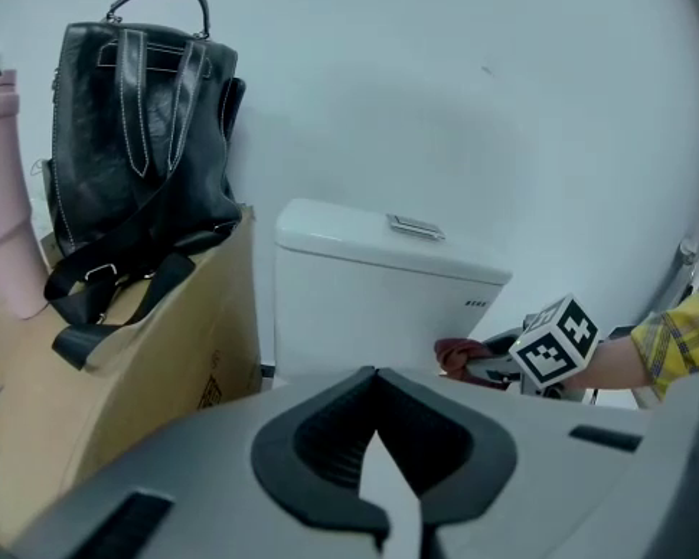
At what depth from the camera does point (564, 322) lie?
16.3 centimetres

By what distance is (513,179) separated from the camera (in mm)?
386

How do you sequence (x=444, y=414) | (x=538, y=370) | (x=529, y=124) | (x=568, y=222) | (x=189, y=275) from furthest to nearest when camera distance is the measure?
(x=568, y=222) → (x=529, y=124) → (x=189, y=275) → (x=538, y=370) → (x=444, y=414)

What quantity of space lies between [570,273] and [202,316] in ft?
3.361

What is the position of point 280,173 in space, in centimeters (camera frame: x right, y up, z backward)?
(-13.9, 20.5, -39.5)

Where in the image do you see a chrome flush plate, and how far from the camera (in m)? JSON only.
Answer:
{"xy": [412, 226], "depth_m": 0.290}

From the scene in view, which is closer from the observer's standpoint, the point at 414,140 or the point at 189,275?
the point at 189,275

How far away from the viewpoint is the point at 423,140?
1.165 feet

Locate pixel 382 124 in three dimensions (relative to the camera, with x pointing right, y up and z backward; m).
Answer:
(0.055, 0.286, -0.342)

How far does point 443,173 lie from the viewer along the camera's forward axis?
39.1 centimetres

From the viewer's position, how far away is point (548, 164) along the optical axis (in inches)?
14.06

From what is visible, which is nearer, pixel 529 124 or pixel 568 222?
pixel 529 124

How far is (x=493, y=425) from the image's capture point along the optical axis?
5.3 centimetres

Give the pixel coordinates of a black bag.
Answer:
[133, 173]

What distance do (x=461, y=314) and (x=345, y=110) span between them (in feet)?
1.356

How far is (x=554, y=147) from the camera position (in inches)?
13.04

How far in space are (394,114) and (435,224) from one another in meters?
0.247

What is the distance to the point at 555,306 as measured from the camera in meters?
0.189

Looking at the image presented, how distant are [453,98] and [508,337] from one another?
448 millimetres
